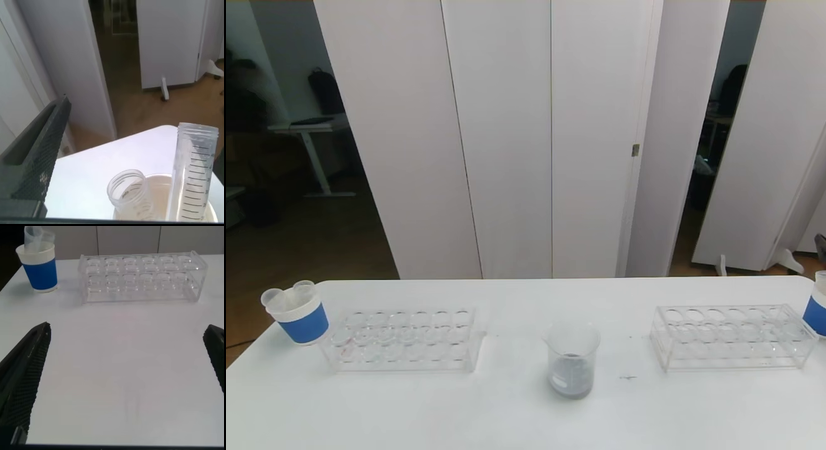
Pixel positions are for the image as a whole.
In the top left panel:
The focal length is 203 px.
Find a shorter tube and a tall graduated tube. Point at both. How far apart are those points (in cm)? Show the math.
Shorter tube: at (130, 194), depth ≈ 16.0 cm
Tall graduated tube: at (197, 177), depth ≈ 14.7 cm
Difference across the image ≈ 5.2 cm
Depth difference = 16.0 − 14.7 = 1.3 cm
Total distance = √(difference across the image² + depth difference²) = √(5.2² + 1.3²) = 5.4 cm
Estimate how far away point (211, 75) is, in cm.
161.0
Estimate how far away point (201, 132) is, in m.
0.14
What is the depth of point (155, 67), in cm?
138.9
